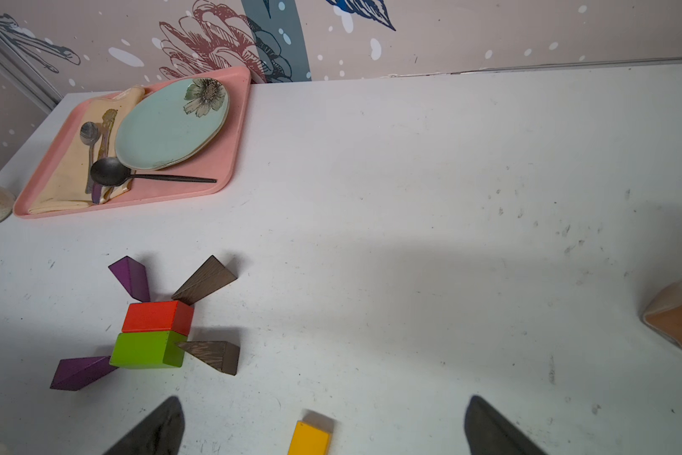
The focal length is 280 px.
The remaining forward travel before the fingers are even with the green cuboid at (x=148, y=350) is 5.6 inches.
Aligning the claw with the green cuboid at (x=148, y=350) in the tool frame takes 6.9 inches left and 4.7 inches down.
